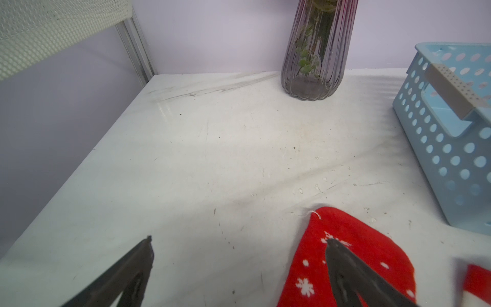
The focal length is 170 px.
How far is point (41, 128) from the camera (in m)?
0.210
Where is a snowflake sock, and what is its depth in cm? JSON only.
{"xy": [307, 290], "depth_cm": 13.3}
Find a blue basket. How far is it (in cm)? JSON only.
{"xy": [444, 150], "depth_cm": 16.6}
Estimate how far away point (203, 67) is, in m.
0.405
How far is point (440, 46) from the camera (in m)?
0.208
